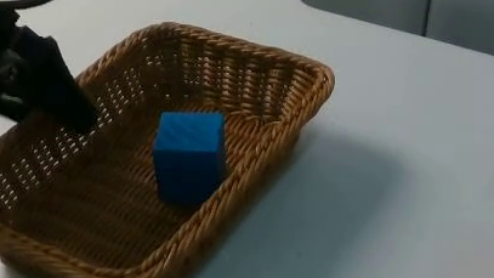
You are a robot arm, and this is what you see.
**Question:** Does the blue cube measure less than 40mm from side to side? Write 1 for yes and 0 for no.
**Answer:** 0

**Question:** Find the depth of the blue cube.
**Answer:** 559mm

